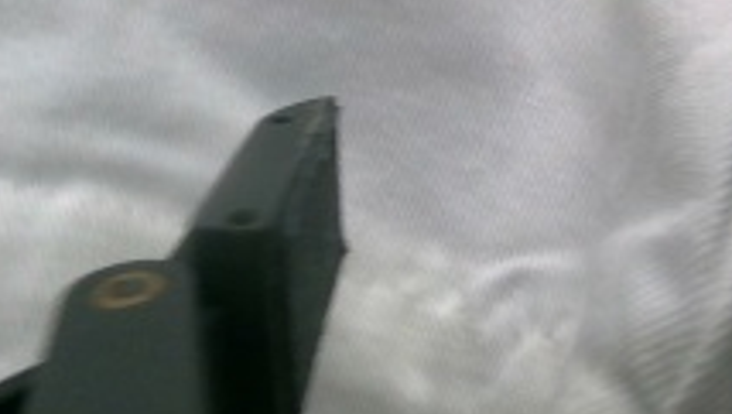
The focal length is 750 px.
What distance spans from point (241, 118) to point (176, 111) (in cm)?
1.5

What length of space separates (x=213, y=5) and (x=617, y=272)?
4.68 inches

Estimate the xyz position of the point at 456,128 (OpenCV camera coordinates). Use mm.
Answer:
(20, -17, 160)

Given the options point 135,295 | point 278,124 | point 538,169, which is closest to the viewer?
point 135,295

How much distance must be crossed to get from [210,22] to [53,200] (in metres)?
0.05

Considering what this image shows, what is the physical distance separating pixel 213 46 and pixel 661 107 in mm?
111

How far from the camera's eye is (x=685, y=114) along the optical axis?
0.290 feet

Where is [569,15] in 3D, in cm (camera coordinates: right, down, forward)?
(4.1, -3.8, 14.2)

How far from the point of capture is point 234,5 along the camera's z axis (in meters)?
0.17

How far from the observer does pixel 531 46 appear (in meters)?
0.15

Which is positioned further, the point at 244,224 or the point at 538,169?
the point at 538,169

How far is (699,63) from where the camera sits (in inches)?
3.55

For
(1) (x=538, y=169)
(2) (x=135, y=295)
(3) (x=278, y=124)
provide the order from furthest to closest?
(1) (x=538, y=169) > (3) (x=278, y=124) > (2) (x=135, y=295)

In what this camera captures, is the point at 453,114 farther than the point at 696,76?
Yes

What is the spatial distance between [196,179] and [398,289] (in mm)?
50

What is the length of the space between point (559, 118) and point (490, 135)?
0.061ft

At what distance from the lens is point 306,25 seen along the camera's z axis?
169 millimetres

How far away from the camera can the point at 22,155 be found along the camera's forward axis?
173 millimetres

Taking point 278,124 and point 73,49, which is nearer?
point 278,124

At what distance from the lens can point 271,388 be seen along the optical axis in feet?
0.28

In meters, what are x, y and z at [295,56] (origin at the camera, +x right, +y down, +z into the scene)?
(-0.016, -0.034, 0.169)

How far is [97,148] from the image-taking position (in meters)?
0.17

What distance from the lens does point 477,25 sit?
158 millimetres
